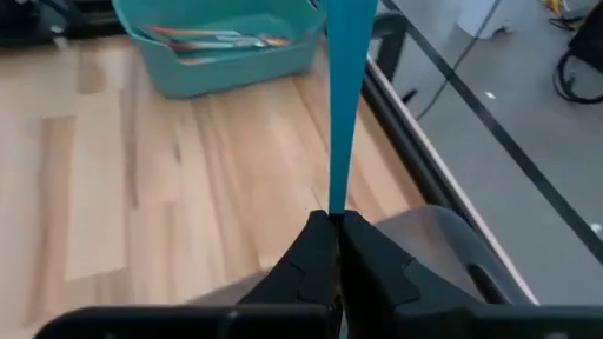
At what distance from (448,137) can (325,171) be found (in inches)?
53.27

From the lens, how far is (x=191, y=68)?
13.75 inches

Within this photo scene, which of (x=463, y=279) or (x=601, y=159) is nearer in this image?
(x=463, y=279)

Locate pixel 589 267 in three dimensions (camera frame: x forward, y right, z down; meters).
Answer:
(1.244, 0.946, 0.323)

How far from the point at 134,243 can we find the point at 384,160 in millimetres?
229

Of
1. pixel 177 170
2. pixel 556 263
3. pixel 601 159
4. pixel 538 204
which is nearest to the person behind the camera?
pixel 177 170

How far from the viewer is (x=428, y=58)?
6.232 ft

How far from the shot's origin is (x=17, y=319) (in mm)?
256

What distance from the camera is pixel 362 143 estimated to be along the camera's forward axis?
378mm

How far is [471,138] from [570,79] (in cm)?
72.3

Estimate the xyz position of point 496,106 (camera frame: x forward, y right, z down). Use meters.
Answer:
(1.705, 0.881, -0.285)

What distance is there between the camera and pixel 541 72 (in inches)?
74.51

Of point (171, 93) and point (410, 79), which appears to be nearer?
point (171, 93)

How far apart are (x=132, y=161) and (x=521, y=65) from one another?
2.093m

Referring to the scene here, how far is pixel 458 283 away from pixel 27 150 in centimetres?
38.4

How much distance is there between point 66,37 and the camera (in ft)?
1.404

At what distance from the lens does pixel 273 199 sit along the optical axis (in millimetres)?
330

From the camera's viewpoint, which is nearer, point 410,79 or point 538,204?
point 538,204

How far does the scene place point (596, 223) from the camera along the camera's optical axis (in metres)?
1.356

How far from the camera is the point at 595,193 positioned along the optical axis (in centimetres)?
143.8

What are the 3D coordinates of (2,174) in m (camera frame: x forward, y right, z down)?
(0.325, -0.255, 0.004)

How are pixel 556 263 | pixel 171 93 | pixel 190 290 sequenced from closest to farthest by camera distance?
1. pixel 190 290
2. pixel 171 93
3. pixel 556 263

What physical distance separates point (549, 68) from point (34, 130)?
2.222 meters
